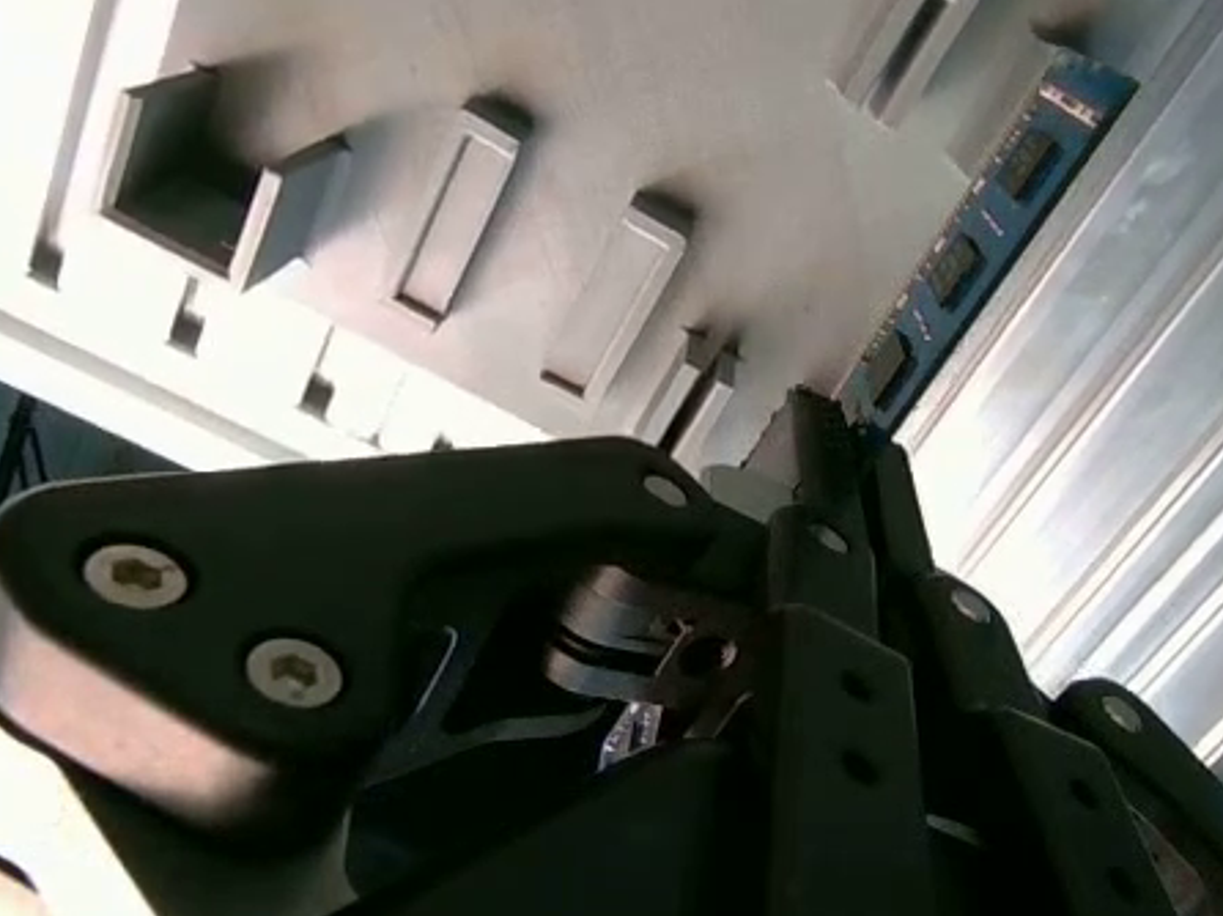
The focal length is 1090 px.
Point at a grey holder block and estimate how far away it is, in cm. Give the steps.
Position in the image: (928, 9)
Opposite edges: (874, 19), (939, 61)
Apparent span = sqrt((939 - 874)^2 + (61 - 19)^2) = 77 px
Physical span: about 1.7 cm
Distance from the camera = focal length * physical span / apparent span = 1090 * 1.7 / 77 = 24.1 cm
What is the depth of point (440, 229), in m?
0.28
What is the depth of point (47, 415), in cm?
118.8
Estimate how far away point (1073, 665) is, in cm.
36.6
